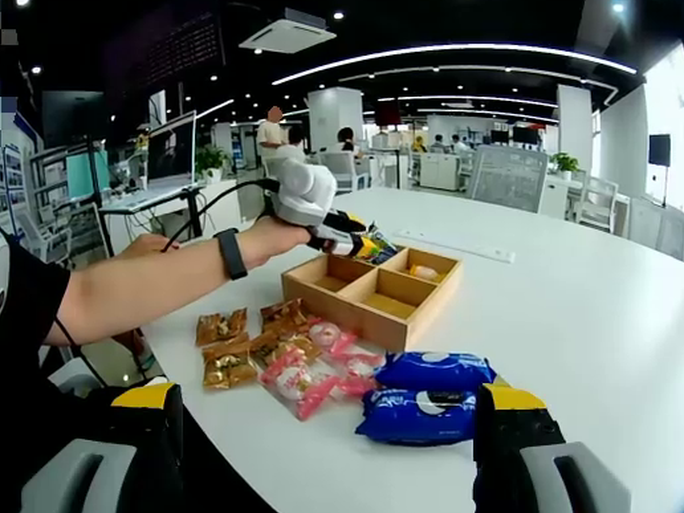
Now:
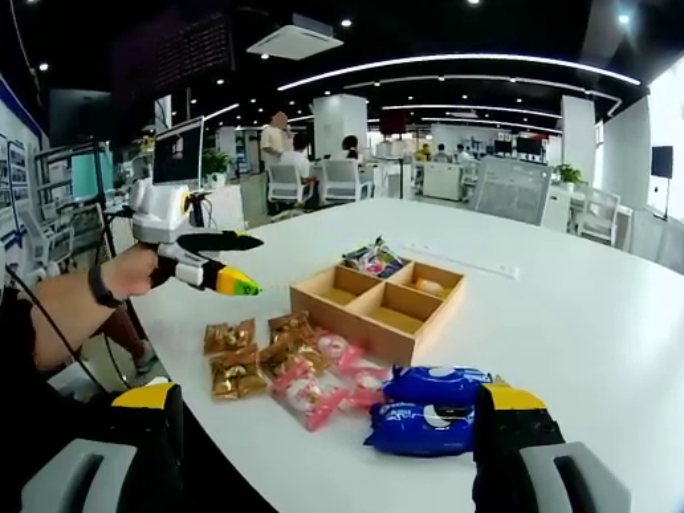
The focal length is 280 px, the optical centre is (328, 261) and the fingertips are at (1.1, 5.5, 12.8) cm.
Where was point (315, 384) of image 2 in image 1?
[306, 371]
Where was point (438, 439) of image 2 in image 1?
[432, 427]
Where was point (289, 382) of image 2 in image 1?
[280, 370]
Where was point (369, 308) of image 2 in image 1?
[362, 294]
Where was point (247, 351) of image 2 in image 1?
[238, 341]
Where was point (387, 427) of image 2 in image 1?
[379, 414]
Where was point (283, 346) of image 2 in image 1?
[274, 334]
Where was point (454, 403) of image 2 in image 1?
[448, 389]
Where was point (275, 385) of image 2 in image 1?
[265, 373]
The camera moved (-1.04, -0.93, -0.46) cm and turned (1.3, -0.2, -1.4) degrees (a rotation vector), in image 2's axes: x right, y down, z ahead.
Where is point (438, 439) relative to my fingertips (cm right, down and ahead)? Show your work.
Match in image 1: (432, 427)
Lens distortion: too large to triangulate
Estimated depth ≈ 17.8 cm
Right of the camera ≈ 8.8 cm
Down from the camera ≈ 14.3 cm
Offset = (right, down, depth) - fingertips = (8.8, 14.3, 17.8) - (1.1, 5.5, 12.8) = (7.7, 8.8, 5.0) cm
Between the fingers? no
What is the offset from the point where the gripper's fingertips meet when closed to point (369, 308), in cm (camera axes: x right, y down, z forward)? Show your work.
Match in image 1: (362, 294)
Lens distortion: small
Without the rotation = (362, 294) rotated by (-1.3, 0.2, 1.4) degrees = (362, 301)
Shift in x = 362 - 369 = -7 px, too small to triangulate
Estimated depth ≈ 39.3 cm
Right of the camera = (x - centre x) · depth / focal length = (369 - 328) · 39.3 / 280 = 5.8 cm
Down from the camera = (y - centre y) · depth / focal length = (308 - 261) · 39.3 / 280 = 6.6 cm
Offset = (right, down, depth) - fingertips = (5.8, 6.6, 39.3) - (1.1, 5.5, 12.8) = (4.7, 1.1, 26.5) cm
Between the fingers? no
